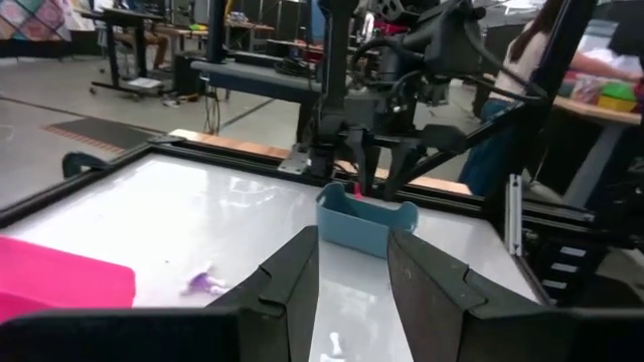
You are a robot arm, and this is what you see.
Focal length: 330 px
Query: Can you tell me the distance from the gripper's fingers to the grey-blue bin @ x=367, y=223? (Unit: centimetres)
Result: The grey-blue bin @ x=367, y=223 is 35.5 cm away.
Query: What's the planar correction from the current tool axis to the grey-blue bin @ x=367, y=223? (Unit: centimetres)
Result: Move 4.9 cm to the right and 15.4 cm down.
